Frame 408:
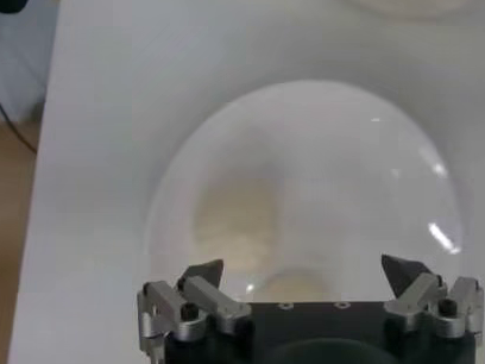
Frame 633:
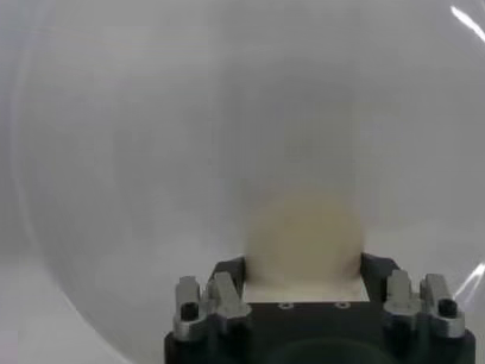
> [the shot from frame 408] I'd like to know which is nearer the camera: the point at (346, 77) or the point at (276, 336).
point at (276, 336)
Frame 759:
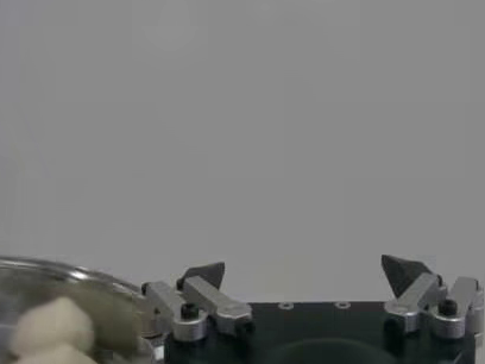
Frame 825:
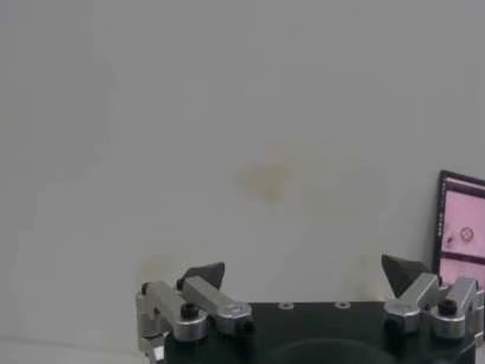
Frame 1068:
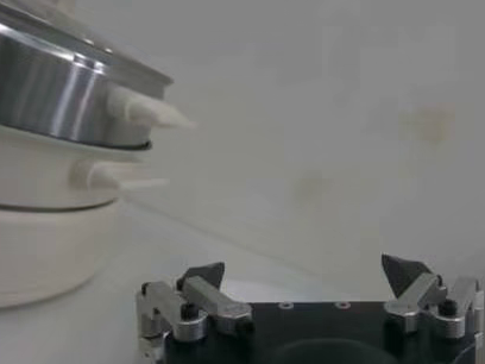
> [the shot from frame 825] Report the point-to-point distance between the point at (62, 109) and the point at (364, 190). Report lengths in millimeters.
543
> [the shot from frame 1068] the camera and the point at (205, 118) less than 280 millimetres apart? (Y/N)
N
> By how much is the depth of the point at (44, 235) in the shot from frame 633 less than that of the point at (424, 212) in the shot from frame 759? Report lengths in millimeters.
289
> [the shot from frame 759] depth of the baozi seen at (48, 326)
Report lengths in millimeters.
406
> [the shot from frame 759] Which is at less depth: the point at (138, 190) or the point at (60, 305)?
point at (60, 305)
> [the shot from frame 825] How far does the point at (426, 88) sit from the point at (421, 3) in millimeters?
170
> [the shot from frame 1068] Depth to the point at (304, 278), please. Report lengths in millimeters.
654
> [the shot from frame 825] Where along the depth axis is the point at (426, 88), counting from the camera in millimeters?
746
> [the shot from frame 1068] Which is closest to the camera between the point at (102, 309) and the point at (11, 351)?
point at (11, 351)
